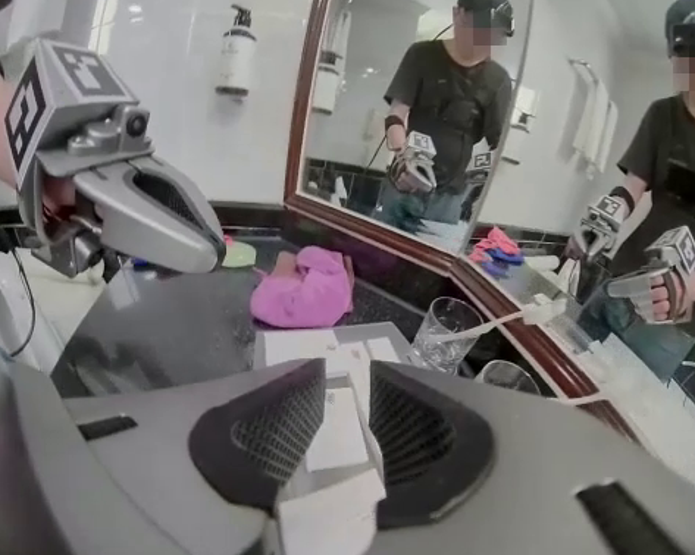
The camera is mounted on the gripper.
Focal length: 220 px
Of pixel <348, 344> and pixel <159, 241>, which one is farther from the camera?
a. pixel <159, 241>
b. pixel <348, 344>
b.

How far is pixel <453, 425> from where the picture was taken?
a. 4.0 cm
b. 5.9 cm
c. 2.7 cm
b.

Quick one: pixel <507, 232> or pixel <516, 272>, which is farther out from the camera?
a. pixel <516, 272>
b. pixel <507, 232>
b.

